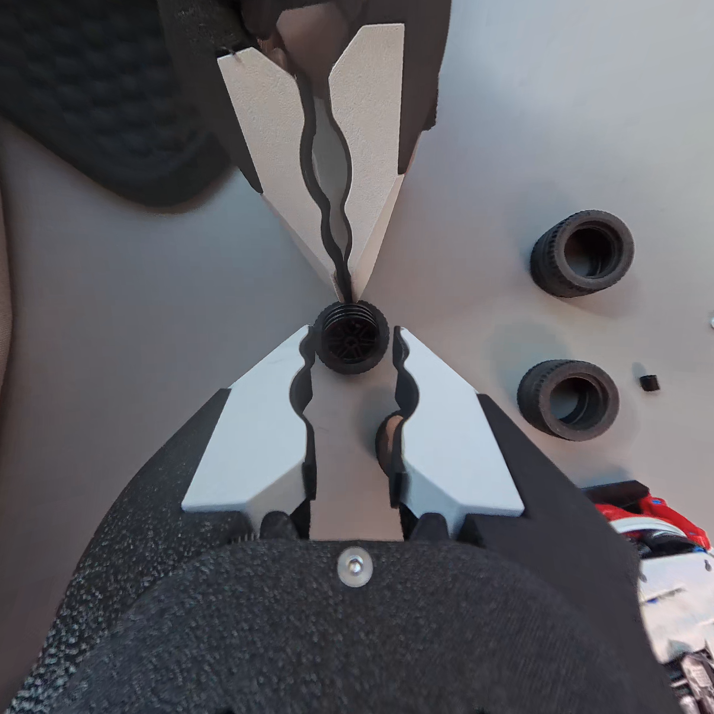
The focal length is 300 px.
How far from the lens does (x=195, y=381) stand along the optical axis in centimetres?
18.2

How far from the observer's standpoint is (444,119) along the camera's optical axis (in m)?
0.180

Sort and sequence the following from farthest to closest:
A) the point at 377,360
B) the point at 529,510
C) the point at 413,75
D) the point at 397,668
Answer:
the point at 377,360 > the point at 413,75 > the point at 529,510 > the point at 397,668

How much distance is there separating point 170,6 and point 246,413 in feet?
0.418

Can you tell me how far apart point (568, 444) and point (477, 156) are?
0.592ft

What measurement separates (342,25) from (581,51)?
0.165m

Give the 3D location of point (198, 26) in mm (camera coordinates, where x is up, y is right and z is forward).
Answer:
(104, -50, 95)

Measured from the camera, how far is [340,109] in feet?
0.345

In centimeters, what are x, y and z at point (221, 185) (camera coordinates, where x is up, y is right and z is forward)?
(10.5, -8.2, 18.2)

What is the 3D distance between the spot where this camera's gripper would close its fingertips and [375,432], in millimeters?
66

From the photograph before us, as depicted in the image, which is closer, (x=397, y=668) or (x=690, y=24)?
(x=397, y=668)

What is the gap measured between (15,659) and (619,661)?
312 millimetres

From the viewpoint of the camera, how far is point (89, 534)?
0.181 metres

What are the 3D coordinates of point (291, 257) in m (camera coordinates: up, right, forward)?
(0.060, -0.040, 0.181)

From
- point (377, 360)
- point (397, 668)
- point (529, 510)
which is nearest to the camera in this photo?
point (397, 668)

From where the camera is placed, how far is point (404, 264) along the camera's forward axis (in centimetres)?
18.0

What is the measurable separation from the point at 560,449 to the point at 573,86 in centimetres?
21.7

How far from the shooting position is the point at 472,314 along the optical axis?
179mm

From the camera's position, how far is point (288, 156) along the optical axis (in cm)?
11.4

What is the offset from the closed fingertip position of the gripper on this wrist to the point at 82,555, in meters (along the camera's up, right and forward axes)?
(-0.134, -0.165, 0.027)

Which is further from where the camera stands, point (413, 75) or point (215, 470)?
point (413, 75)

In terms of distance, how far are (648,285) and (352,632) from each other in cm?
23.4

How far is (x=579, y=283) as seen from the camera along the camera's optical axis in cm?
15.6

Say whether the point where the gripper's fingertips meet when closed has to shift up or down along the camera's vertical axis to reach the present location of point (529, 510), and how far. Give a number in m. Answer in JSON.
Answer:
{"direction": "down", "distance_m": 0.046}

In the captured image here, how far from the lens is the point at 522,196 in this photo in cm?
17.9

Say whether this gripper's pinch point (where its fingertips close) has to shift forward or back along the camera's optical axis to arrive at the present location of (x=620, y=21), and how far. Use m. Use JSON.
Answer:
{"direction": "forward", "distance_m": 0.026}

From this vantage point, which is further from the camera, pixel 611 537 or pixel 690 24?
pixel 690 24
